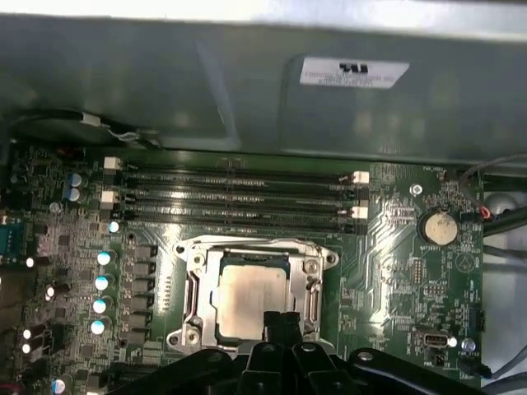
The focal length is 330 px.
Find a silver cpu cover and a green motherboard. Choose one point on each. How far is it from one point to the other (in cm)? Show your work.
Silver cpu cover: at (240, 277), depth ≈ 19.5 cm
Green motherboard: at (401, 292), depth ≈ 20.2 cm
Gap across the image ≈ 10.0 cm
Depth gap = 20.2 − 19.5 = 0.7 cm
Distance = √(gap across the image² + depth gap²) = √(10.0² + 0.7²) = 10.0 cm
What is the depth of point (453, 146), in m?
0.17
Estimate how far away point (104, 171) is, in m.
0.19
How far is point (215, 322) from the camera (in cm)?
19.4
